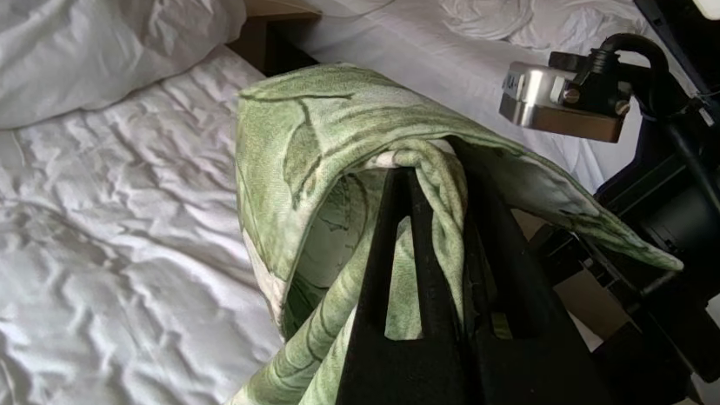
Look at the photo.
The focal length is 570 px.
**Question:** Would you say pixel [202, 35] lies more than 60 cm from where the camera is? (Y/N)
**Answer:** Y

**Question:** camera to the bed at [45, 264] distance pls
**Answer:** I'd estimate 64.2 cm.

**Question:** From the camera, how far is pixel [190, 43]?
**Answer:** I'd estimate 106.2 cm.

